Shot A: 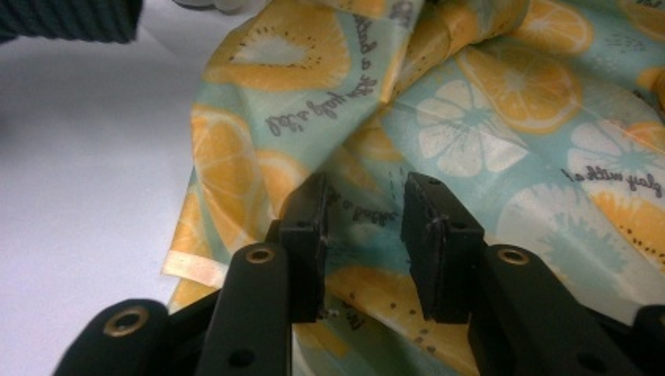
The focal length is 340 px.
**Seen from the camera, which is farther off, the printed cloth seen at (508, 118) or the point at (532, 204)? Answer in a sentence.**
The printed cloth seen at (508, 118) is deeper.

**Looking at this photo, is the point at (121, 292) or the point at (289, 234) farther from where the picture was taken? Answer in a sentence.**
The point at (121, 292) sits farther back.

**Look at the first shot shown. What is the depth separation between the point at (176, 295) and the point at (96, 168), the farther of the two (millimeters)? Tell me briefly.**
by 34 mm

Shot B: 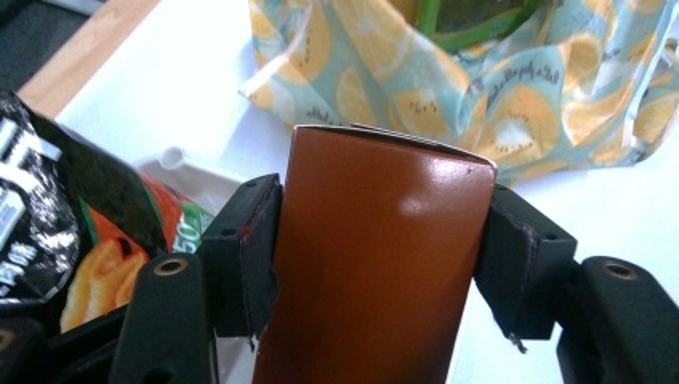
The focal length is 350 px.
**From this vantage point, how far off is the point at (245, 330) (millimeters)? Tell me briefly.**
Looks like 76 mm.

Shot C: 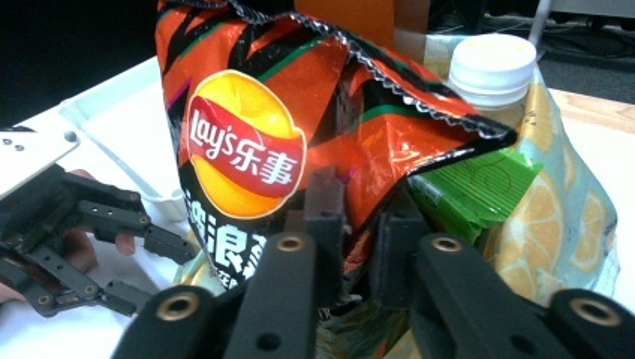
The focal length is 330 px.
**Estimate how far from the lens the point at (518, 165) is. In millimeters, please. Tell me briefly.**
About 105 mm.

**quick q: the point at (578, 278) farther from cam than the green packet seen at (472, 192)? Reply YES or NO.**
YES.

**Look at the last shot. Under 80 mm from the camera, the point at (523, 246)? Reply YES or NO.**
NO.

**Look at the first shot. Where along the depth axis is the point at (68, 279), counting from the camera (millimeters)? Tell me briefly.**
Estimated at 107 mm.

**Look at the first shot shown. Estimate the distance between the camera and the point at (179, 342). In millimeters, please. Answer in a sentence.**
It's roughly 61 mm from the lens.

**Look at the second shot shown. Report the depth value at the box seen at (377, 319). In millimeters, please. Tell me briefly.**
89 mm from the camera.

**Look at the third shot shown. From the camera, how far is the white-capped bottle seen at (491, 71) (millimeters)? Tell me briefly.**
121 mm from the camera.

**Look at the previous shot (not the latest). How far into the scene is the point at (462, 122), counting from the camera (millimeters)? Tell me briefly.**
About 157 mm.

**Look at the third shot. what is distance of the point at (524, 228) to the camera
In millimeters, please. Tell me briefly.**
Estimated at 124 mm.

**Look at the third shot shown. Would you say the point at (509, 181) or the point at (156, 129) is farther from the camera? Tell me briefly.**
The point at (156, 129).

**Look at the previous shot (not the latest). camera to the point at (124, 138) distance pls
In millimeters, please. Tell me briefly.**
Estimated at 270 mm.

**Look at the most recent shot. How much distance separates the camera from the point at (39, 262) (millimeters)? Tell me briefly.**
Maybe 198 mm.

